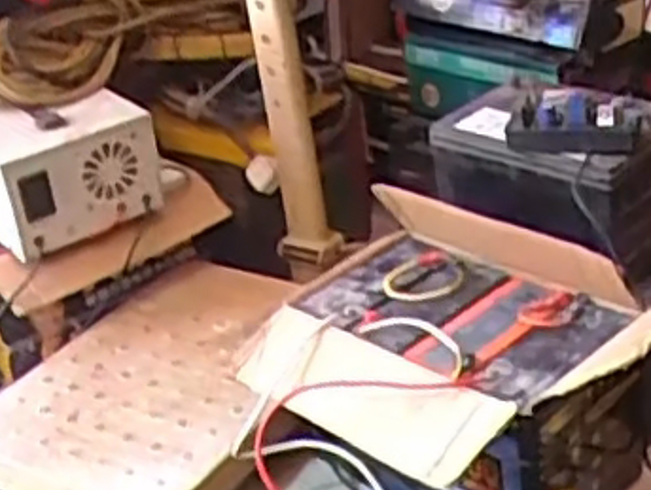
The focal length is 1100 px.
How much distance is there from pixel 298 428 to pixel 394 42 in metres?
0.768

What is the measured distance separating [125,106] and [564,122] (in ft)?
1.682

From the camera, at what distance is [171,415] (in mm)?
1176

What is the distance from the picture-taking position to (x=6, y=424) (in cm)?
120.2

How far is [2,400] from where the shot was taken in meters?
1.237

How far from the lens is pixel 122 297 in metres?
1.418

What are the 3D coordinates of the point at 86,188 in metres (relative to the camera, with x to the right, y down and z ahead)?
(-0.271, -0.065, 1.280)

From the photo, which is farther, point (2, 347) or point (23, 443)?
point (2, 347)

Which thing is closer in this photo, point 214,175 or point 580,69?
point 580,69

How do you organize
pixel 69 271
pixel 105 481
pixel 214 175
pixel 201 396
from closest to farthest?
1. pixel 105 481
2. pixel 201 396
3. pixel 69 271
4. pixel 214 175

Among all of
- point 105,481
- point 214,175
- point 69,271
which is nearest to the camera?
point 105,481

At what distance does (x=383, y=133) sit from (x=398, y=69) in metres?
0.110

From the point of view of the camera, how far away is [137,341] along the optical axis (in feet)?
4.251

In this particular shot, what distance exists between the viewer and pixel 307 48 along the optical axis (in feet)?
5.629

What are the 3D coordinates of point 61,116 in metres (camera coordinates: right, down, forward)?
(-0.299, -0.147, 1.279)

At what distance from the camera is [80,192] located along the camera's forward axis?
4.200ft

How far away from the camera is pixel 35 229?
1.264m

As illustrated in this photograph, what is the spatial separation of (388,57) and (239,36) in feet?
1.040

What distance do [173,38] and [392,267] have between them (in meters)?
0.465

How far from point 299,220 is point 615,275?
490 millimetres

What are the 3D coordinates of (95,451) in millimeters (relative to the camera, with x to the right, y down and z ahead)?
(-229, 207, 1131)

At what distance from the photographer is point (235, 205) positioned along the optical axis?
1.512 metres

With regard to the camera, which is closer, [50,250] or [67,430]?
[67,430]
